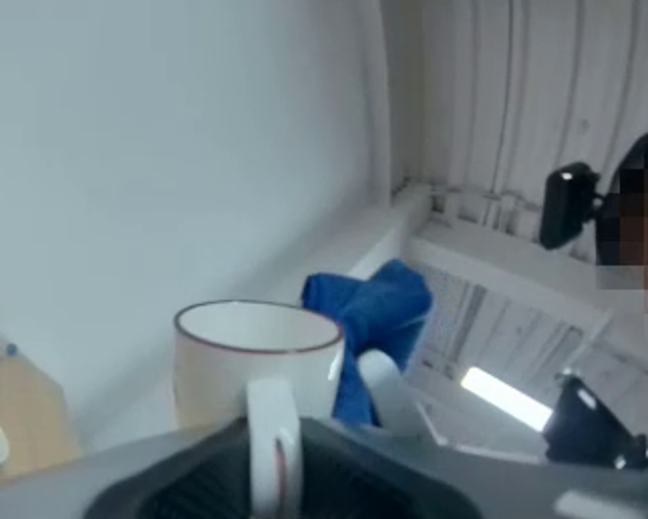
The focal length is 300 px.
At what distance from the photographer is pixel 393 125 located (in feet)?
4.992

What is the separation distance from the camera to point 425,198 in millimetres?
1938

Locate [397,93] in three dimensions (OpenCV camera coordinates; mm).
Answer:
(390, -827, 1447)

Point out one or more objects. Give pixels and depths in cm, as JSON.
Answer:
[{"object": "smooth white mug", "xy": [252, 359], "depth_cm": 9.9}]

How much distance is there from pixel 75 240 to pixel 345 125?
48.10 inches

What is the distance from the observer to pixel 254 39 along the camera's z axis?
882 mm

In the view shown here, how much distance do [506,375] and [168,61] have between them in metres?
3.112

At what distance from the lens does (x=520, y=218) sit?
177.0 centimetres

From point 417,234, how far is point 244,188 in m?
1.257

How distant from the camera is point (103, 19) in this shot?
0.523 m

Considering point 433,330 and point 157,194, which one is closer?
point 157,194

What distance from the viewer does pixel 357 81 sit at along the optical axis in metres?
1.353

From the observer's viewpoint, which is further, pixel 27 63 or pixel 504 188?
pixel 504 188

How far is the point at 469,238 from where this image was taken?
1895 mm

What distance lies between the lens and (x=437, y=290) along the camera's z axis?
2.477m

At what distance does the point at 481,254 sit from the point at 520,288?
29.7 cm

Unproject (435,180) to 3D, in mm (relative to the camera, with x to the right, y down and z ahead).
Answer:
(736, -515, 1967)

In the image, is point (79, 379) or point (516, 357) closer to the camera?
point (79, 379)
